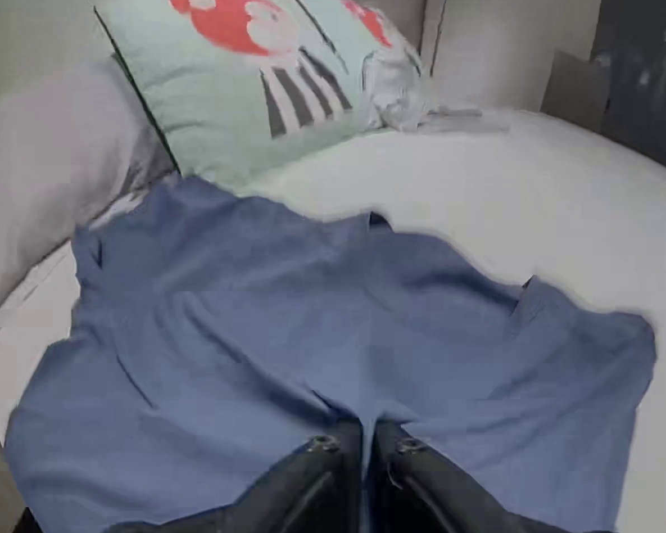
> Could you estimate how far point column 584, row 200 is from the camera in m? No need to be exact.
Looks like 0.40 m.
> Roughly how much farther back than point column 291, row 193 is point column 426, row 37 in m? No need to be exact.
Close to 1.76 m.
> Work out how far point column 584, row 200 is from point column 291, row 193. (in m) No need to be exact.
Estimated: 0.45 m.
